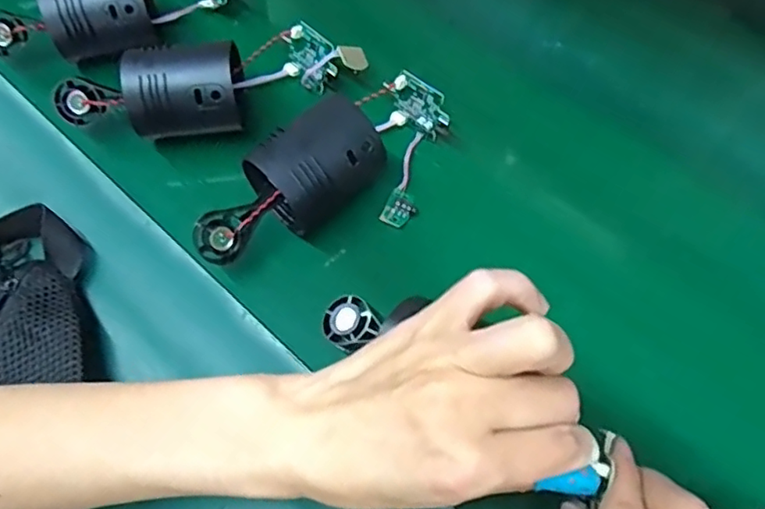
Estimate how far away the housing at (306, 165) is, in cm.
34.3
